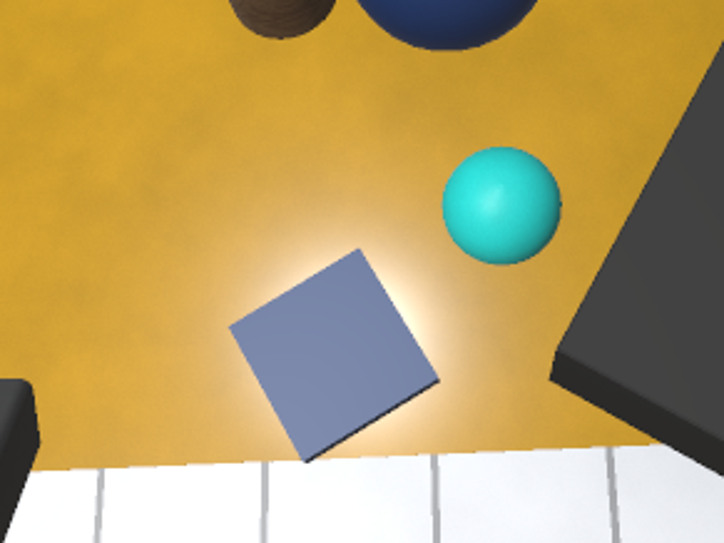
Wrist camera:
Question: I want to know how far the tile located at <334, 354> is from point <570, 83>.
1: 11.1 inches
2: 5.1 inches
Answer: 2: 5.1 inches

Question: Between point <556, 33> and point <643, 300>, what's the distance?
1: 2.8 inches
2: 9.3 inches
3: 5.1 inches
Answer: 3: 5.1 inches

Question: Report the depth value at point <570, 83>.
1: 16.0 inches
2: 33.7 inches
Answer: 1: 16.0 inches

